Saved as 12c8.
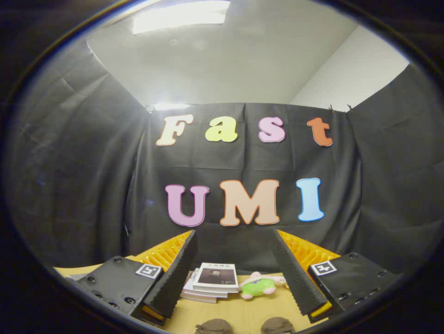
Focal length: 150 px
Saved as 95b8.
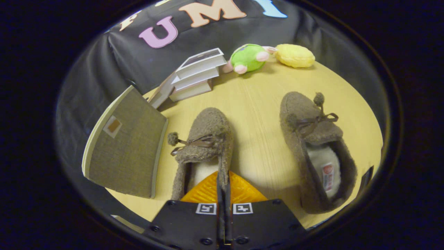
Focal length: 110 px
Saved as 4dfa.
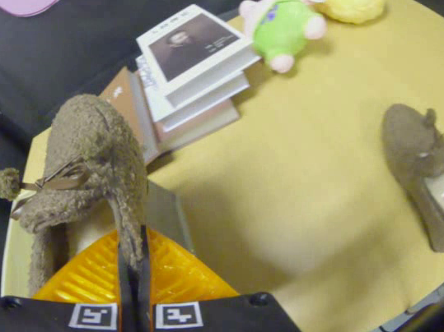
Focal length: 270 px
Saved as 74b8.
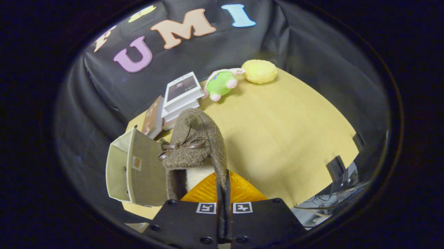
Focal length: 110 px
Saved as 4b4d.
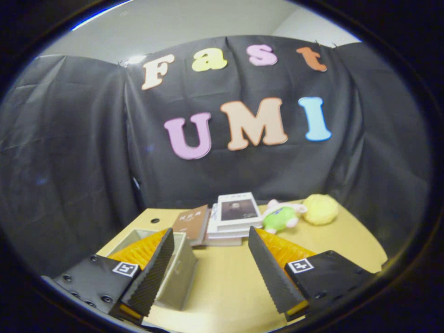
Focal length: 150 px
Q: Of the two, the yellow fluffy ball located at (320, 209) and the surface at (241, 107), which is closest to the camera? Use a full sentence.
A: Out of the yellow fluffy ball located at (320, 209) and the surface at (241, 107), closest to the camera is the yellow fluffy ball located at (320, 209).
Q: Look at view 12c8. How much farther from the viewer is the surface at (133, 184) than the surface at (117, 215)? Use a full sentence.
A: Measured from the camera, the surface at (133, 184) sits behind the surface at (117, 215) by 6.6 inches.
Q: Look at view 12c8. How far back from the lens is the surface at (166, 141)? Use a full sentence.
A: Along the camera's viewing axis, the surface at (166, 141) is 42.8 inches out.
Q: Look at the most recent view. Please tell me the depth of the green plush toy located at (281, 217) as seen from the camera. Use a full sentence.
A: From the lens, the green plush toy located at (281, 217) is about 20.2 inches away.
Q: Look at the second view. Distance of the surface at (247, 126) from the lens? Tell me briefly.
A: The surface at (247, 126) sits 9.6 inches from the camera.
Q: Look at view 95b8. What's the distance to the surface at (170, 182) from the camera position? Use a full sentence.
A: Looking through the camera, the surface at (170, 182) is about 8.1 inches away.
